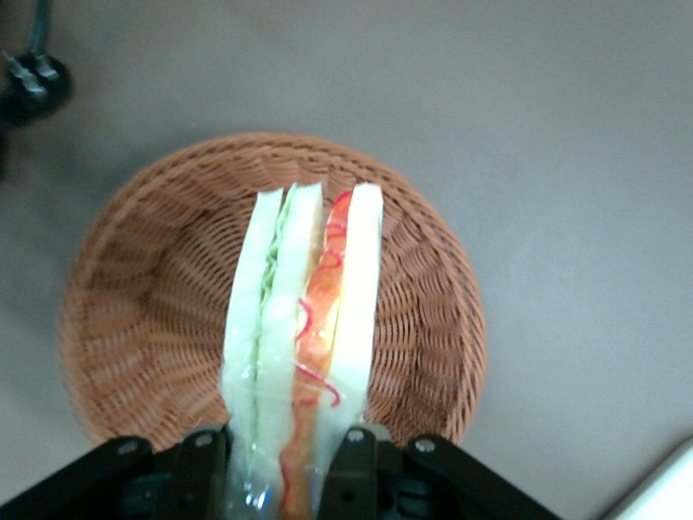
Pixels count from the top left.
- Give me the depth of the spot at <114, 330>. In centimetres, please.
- ~31.3 centimetres
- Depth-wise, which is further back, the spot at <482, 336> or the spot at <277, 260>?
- the spot at <482, 336>
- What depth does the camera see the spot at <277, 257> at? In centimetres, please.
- ~13.6 centimetres
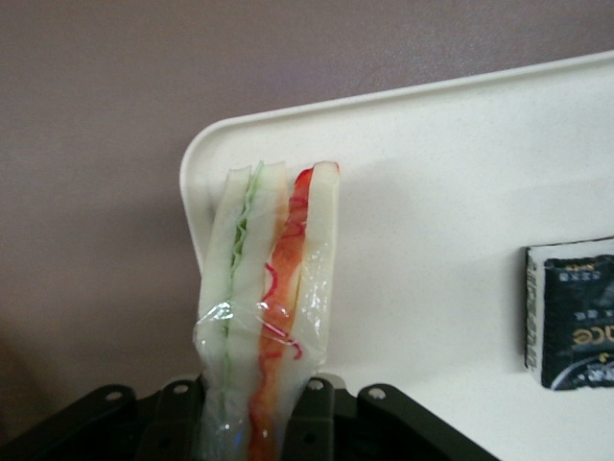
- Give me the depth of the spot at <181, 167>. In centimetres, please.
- ~19.9 centimetres
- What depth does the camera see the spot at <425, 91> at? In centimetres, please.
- ~18.9 centimetres
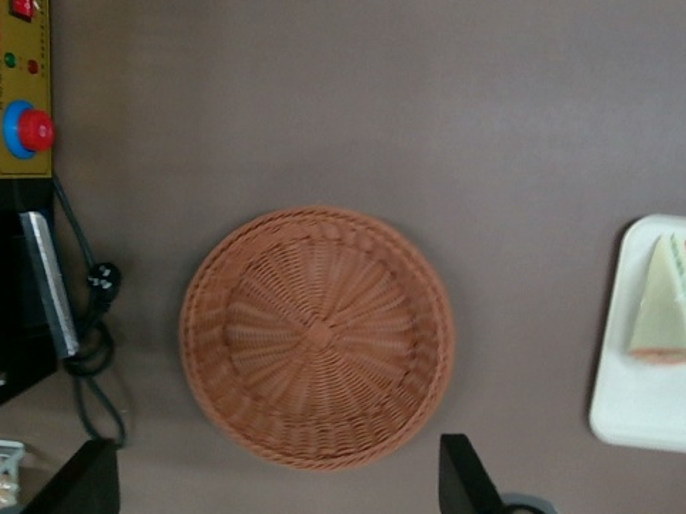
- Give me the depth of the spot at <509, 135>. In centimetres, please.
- ~59.4 centimetres
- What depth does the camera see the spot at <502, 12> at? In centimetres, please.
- ~57.6 centimetres
